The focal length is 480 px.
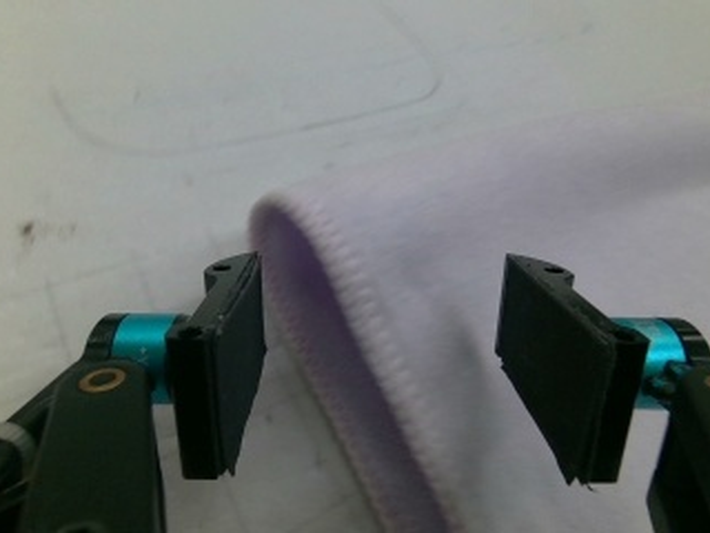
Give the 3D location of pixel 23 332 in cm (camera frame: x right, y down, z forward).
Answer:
(-7.2, 1.4, 10.1)

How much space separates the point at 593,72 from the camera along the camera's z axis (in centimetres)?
24.0

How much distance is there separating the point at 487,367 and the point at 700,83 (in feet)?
0.83

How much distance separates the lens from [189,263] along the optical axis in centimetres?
12.2

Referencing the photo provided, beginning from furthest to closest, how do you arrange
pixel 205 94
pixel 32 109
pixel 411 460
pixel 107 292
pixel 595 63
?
pixel 595 63 → pixel 205 94 → pixel 32 109 → pixel 107 292 → pixel 411 460

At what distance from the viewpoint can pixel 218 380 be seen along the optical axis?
2.65 inches

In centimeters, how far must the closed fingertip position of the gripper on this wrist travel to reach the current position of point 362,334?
2.1

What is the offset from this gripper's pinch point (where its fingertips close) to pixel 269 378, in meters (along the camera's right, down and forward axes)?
(-0.024, 0.018, -0.005)

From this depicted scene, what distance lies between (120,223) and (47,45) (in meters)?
0.08

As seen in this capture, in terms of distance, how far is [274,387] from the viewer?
0.358 feet

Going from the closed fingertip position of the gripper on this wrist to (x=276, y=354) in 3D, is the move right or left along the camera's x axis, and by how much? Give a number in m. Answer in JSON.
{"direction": "left", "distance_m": 0.021}

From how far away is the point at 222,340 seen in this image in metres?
0.07

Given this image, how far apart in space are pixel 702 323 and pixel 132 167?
0.589 ft

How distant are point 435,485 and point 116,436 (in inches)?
2.21

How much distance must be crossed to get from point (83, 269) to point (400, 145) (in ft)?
0.36

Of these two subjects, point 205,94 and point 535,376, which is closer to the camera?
point 535,376

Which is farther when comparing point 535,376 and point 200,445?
point 535,376

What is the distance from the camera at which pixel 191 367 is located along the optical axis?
6.6 centimetres

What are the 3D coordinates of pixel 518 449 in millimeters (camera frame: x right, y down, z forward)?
(32, 36, 97)

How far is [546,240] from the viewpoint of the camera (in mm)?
156

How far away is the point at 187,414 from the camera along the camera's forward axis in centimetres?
6.8

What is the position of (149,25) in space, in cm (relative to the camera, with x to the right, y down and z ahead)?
(-7.6, -8.9, 17.4)

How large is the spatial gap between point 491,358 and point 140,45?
0.511ft

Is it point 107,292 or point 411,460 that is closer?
point 411,460

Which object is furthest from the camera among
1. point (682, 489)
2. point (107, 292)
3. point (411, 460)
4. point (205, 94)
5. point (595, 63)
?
point (595, 63)

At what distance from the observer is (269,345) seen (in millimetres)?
97

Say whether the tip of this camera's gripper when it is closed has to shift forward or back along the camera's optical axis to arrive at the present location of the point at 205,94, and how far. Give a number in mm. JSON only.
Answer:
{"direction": "forward", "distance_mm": 46}
